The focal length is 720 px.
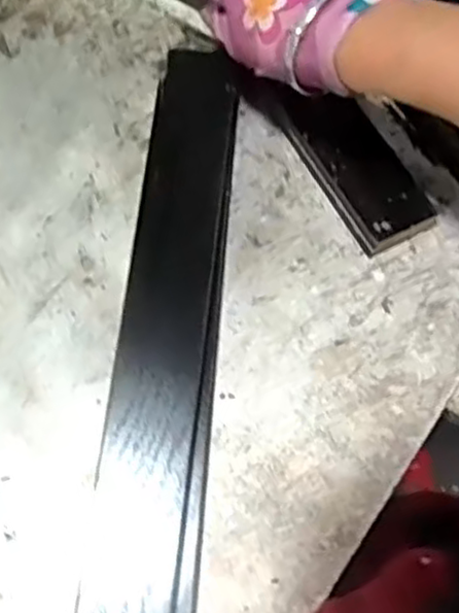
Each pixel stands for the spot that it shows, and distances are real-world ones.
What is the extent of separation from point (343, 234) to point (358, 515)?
180mm

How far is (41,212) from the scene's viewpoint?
475mm

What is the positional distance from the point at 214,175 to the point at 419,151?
0.521 ft

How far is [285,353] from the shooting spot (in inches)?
17.84

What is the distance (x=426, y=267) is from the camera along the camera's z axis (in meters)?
0.477

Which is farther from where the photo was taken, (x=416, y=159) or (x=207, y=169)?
(x=416, y=159)

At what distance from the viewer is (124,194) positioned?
18.90 inches

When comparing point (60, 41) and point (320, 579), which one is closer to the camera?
point (320, 579)

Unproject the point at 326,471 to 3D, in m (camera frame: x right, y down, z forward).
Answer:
(0.058, 0.099, 0.430)

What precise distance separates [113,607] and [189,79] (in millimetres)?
327

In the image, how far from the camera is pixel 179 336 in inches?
16.65

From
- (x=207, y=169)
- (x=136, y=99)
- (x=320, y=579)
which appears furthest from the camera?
(x=136, y=99)

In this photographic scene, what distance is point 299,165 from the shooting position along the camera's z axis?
49.7 cm

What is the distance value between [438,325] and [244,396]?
13.4 centimetres

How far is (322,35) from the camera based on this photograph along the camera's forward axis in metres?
0.370

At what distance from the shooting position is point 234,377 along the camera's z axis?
1.462 feet

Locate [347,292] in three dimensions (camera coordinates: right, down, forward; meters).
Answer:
(0.076, -0.009, 0.468)

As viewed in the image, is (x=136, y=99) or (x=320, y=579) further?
(x=136, y=99)

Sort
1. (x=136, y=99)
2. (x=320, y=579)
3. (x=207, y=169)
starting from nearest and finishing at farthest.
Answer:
(x=320, y=579) < (x=207, y=169) < (x=136, y=99)

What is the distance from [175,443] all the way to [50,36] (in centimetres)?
31.5

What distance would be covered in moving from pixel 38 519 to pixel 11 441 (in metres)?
0.049

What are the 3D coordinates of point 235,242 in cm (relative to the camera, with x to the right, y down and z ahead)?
(0.4, -4.2, 47.4)

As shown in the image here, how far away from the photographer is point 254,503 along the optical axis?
421 mm
